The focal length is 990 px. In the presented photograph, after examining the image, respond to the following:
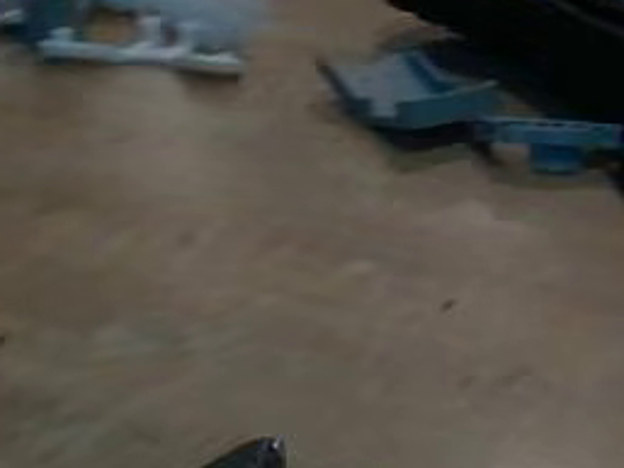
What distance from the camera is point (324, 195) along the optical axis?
36.9 centimetres

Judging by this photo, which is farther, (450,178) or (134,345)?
(450,178)

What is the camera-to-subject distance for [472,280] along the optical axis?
0.314m

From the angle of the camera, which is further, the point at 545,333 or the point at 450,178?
the point at 450,178

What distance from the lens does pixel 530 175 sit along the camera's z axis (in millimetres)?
382

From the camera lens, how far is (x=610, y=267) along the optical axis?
1.054 ft

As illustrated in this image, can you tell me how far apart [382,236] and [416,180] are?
0.046 meters

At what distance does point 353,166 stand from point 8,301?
14.4 centimetres

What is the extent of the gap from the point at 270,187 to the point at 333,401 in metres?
0.130

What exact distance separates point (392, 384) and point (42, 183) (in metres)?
0.175

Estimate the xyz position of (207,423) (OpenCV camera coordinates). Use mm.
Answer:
(-26, 48, 254)

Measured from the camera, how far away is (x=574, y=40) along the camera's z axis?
1.373 ft

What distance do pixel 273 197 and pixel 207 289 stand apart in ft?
0.218

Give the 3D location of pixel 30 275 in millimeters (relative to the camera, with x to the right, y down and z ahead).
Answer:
(-88, 13, 320)

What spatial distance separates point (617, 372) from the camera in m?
0.272

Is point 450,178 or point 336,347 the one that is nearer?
point 336,347

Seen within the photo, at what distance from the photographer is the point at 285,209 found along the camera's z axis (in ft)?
1.173

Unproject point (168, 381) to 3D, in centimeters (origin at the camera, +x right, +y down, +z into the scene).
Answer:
(-3.8, 4.0, 27.0)

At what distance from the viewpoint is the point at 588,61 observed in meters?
0.411

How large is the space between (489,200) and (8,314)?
0.171 metres

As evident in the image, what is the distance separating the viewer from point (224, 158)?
1.307ft
